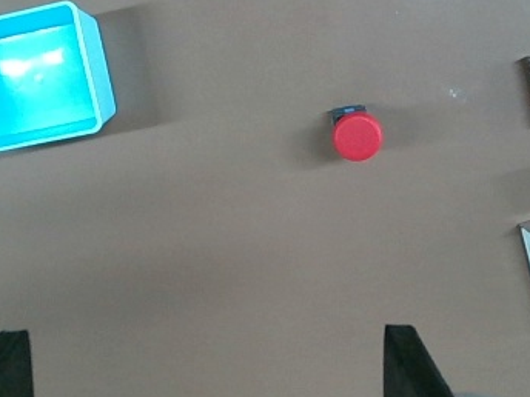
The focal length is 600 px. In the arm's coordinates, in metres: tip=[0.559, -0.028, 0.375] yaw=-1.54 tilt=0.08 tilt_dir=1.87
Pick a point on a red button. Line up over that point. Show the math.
Red button: at (356, 136)
Going straight down, the gripper lands at: (270, 137)
Offset right in the image: about 0.071 m
Offset up in the image: about 0.011 m
Image right, in the arm's axes = (cos(yaw), sin(yaw)) = (cos(-1.54), sin(-1.54)) = (0.031, -1.000)
Image up, in the arm's axes = (-sin(yaw), cos(yaw)) = (1.000, 0.031)
Move = offset right * image right + offset up * image up = 0.071 * (0.031, -1.000) + 0.011 * (1.000, 0.031) = (0.013, -0.071) m
Target = tip + move = (0.559, -0.028) + (0.013, -0.071) = (0.572, -0.099) m
Distance to move = sqrt(0.013^2 + (-0.071)^2) = 0.072 m
Lined up before the move (within 0.02 m)? 0.072 >= 0.02, so no
